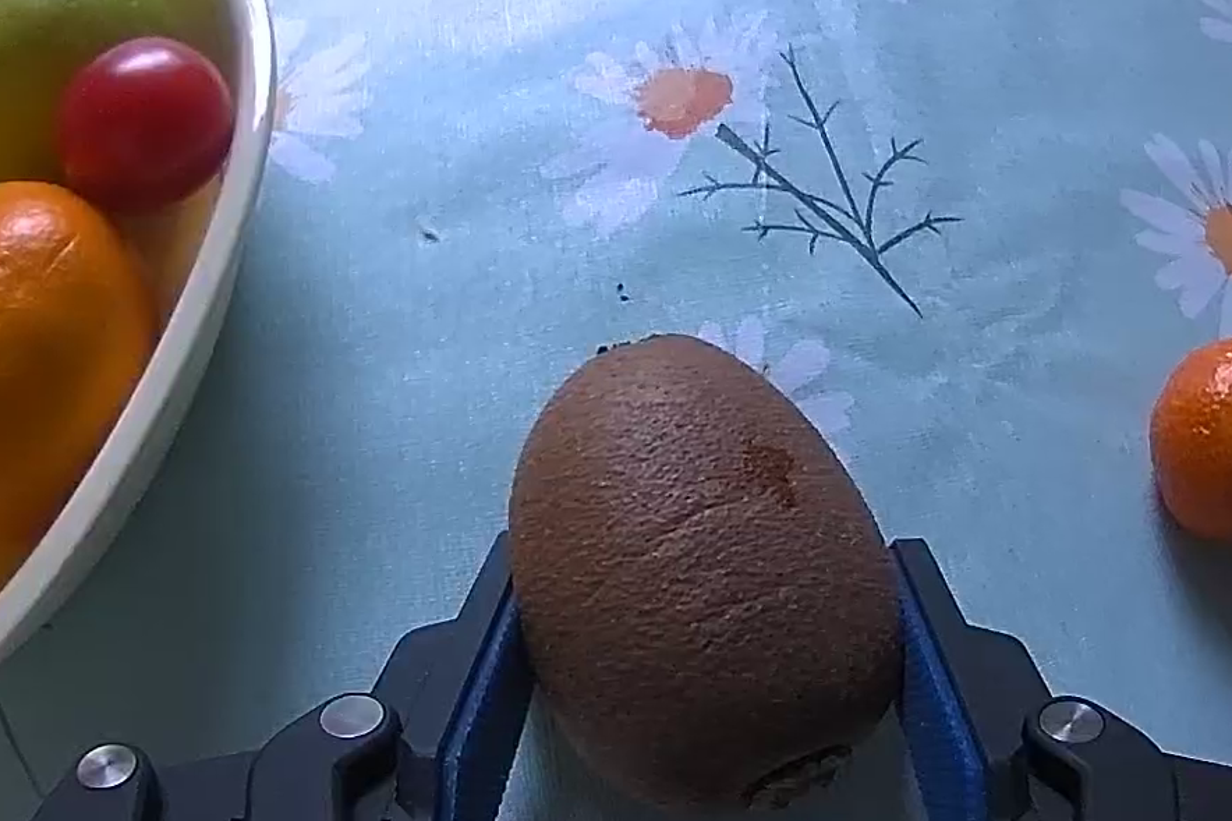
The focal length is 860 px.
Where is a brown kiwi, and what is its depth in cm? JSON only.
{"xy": [701, 569], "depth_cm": 9.3}
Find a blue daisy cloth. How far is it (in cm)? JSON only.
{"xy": [956, 148], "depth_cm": 17.5}
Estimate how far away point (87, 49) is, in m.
0.117
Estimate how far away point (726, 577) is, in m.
0.093
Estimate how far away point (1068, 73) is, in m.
0.192
